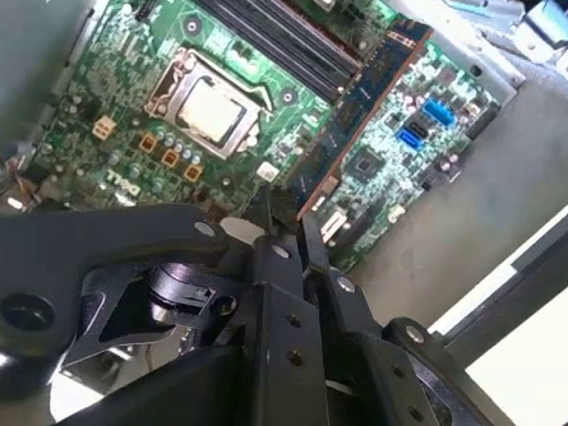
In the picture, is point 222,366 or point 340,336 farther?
point 340,336

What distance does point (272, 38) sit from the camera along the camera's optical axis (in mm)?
321

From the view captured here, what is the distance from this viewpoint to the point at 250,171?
14.42 inches

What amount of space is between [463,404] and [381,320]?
232 millimetres

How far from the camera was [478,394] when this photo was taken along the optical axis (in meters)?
0.104

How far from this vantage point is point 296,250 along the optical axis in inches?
5.23

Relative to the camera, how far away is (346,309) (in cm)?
11.5

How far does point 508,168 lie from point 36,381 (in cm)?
29.4

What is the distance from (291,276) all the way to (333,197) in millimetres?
259

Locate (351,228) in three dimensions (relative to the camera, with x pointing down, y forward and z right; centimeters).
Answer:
(1.2, 37.5, 5.0)

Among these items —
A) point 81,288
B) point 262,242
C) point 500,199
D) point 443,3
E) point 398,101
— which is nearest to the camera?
point 81,288

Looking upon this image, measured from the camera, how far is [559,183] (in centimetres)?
25.7

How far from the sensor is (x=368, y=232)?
0.384m

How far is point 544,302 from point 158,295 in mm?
184

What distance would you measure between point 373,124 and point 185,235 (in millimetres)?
263

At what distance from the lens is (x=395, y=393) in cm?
8.2

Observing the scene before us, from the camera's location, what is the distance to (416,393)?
86 millimetres

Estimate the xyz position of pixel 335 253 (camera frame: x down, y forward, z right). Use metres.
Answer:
(0.031, 0.385, 0.039)

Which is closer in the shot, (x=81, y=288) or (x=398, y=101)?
(x=81, y=288)

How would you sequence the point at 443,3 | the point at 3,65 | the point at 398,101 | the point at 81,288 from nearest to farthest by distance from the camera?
1. the point at 81,288
2. the point at 3,65
3. the point at 443,3
4. the point at 398,101

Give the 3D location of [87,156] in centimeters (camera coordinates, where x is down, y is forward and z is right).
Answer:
(-4.1, 36.4, -14.2)

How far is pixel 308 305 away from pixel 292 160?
0.268 meters

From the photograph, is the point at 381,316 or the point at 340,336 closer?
the point at 340,336
